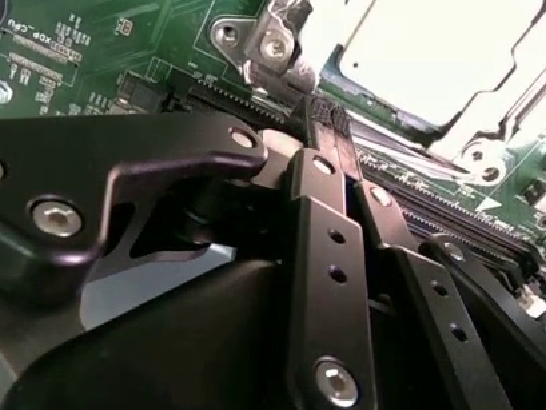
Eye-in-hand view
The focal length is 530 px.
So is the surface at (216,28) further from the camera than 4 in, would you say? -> yes
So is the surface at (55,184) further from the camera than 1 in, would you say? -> yes
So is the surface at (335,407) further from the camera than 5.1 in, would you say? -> no
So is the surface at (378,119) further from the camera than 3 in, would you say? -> yes
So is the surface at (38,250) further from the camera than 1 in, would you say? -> yes
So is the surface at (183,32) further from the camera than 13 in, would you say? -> no
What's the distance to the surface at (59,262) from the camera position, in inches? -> around 2.7 in
